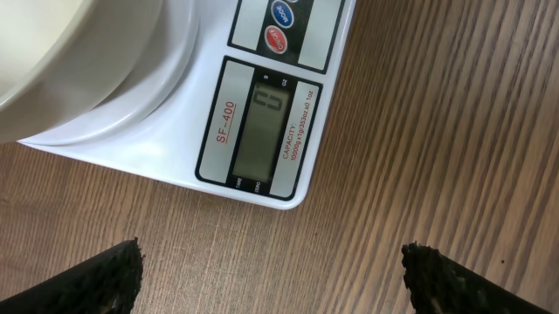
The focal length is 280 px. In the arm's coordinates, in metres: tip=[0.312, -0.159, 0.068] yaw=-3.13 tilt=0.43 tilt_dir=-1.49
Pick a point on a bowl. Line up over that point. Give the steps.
Bowl: at (66, 77)
Spot straight below the gripper: (282, 214)
Offset right in the picture ≈ -0.062 m
Offset up in the picture ≈ 0.058 m
Picture right, in the arm's axes = (cos(yaw), sin(yaw)) = (cos(-3.13), sin(-3.13)) = (-1.000, -0.012)
Picture up, in the arm's axes = (-sin(yaw), cos(yaw)) = (0.012, -1.000)
Move = offset right × picture right + offset up × picture up = -0.062 × (-1.000, -0.012) + 0.058 × (0.012, -1.000) = (0.063, -0.057) m
Goal = tip + move = (0.312, -0.159) + (0.063, -0.057) = (0.375, -0.216) m
Distance to move = √(0.063² + (-0.057)²) = 0.085 m
Lined up before the move (within 0.02 m)? 0.085 ≥ 0.02, so no
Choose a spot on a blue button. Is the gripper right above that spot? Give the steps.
Blue button: at (282, 13)
Spot straight below the gripper: (282, 214)
Offset right in the picture ≈ 0.000 m
Offset up in the picture ≈ 0.110 m
Picture right, in the arm's axes = (cos(yaw), sin(yaw)) = (cos(-3.13), sin(-3.13)) = (-1.000, -0.012)
Picture up, in the arm's axes = (-sin(yaw), cos(yaw)) = (0.012, -1.000)
Move = offset right × picture right + offset up × picture up = 0.000 × (-1.000, -0.012) + 0.110 × (0.012, -1.000) = (0.001, -0.110) m
Goal = tip + move = (0.312, -0.159) + (0.001, -0.110) = (0.313, -0.269) m
Distance to move = √(0.001² + (-0.110)²) = 0.110 m
Lined up (within 0.02 m)? 0.110 ≥ 0.02, so no
